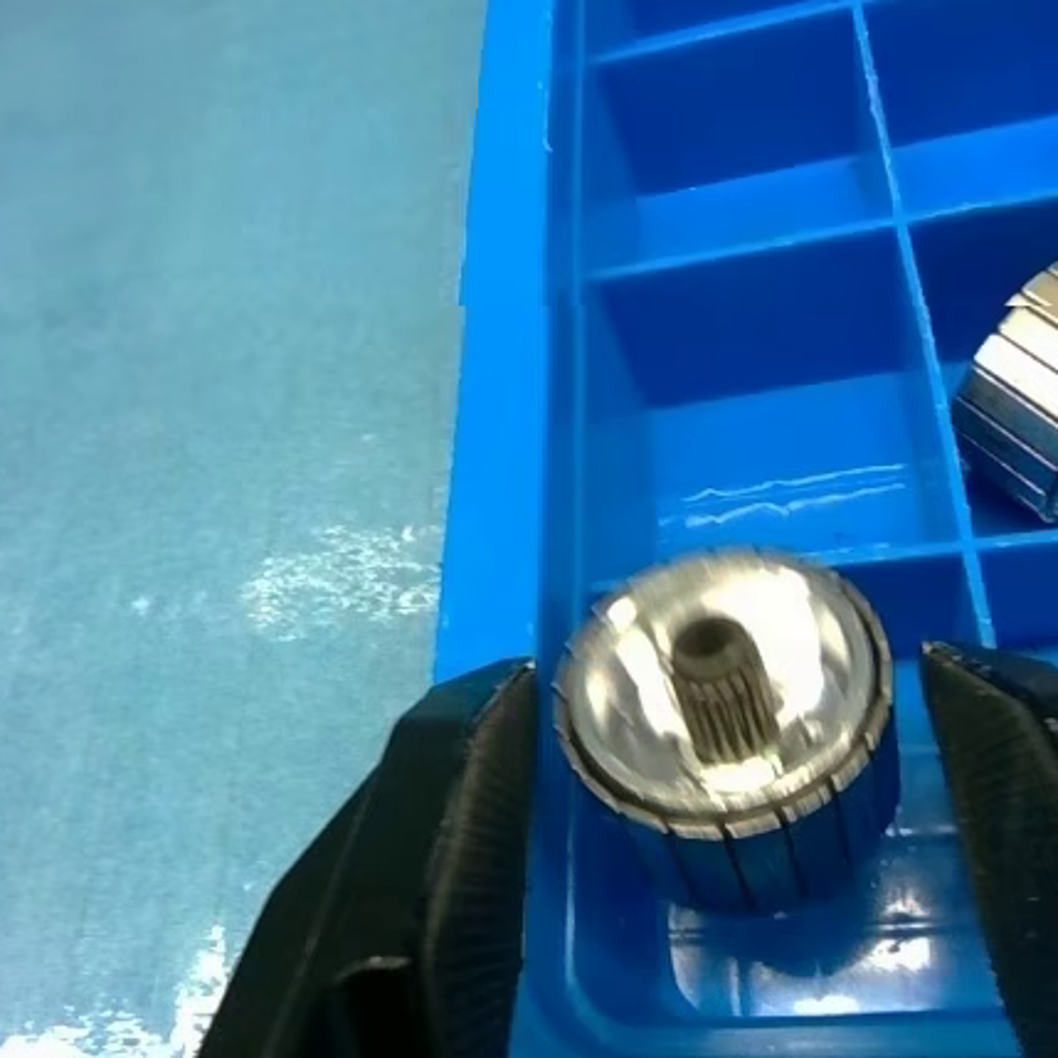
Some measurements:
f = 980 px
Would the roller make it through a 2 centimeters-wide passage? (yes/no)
no

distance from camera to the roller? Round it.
about 10 centimeters

